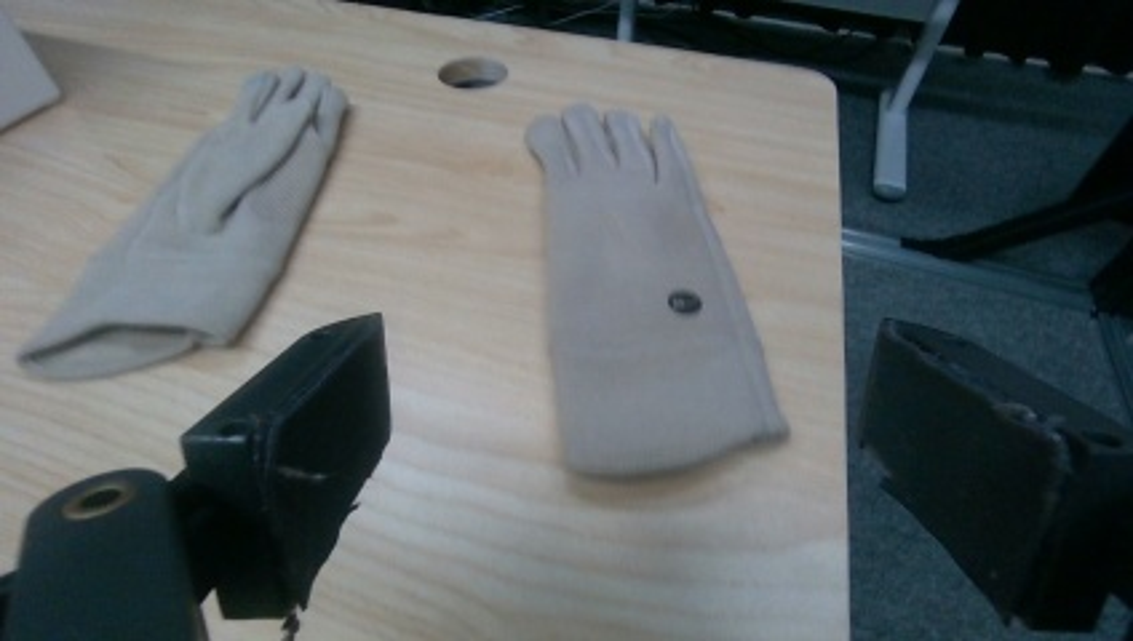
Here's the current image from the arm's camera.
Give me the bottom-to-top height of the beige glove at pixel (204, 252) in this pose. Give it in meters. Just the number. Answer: 0.016
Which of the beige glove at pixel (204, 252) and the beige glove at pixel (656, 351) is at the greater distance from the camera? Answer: beige glove at pixel (204, 252)
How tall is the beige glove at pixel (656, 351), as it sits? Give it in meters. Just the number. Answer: 0.020
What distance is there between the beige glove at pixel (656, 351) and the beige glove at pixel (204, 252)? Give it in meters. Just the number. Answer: 0.212
